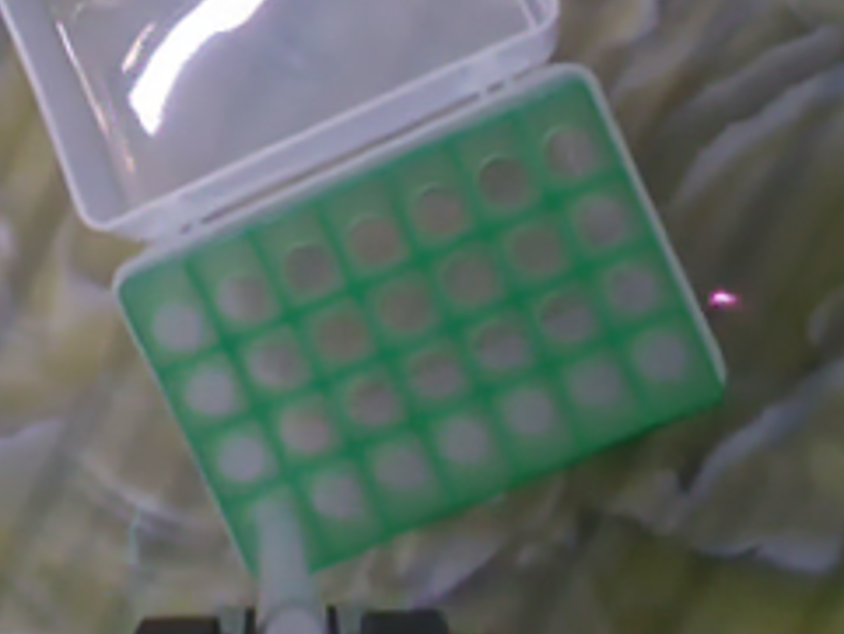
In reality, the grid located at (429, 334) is 3.3 inches wide.
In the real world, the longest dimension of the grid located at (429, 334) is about 4.8 inches.
